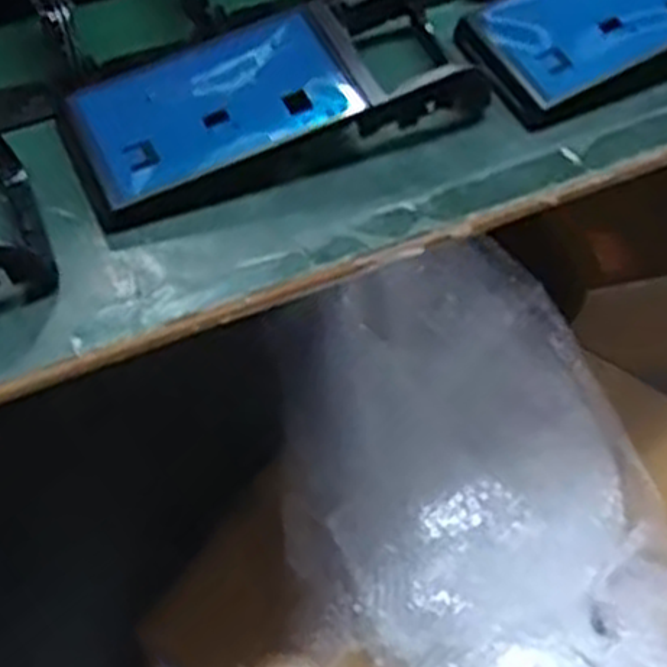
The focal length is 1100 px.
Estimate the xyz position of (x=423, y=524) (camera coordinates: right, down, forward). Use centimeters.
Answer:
(6.5, 14.0, 82.1)

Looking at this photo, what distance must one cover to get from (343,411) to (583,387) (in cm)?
20.7

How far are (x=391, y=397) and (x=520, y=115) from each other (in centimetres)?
35.7

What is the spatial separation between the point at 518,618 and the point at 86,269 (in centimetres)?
49.6

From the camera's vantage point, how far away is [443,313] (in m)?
0.927

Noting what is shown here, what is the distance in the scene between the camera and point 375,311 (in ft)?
2.974

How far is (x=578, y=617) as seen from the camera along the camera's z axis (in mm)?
966

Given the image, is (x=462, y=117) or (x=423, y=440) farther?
(x=423, y=440)

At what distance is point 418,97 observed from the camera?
0.559 metres

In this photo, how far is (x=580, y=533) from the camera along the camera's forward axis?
86.7 cm

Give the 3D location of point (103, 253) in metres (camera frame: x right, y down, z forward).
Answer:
(-0.111, -0.038, 0.524)

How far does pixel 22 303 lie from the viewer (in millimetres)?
498

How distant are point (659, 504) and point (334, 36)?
521mm

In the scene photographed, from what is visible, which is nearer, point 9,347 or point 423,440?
point 9,347

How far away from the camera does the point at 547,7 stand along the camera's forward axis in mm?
619

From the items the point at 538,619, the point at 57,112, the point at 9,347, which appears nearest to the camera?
the point at 9,347

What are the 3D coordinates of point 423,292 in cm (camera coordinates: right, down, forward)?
(7.4, -3.4, 92.2)

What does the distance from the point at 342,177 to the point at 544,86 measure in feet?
0.404

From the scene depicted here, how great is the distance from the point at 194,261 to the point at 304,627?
1.541 feet

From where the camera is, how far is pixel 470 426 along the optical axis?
3.026 ft

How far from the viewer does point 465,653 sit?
0.852m

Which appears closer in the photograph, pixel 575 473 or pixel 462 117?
pixel 462 117

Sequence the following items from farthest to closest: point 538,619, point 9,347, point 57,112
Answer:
point 538,619 → point 57,112 → point 9,347
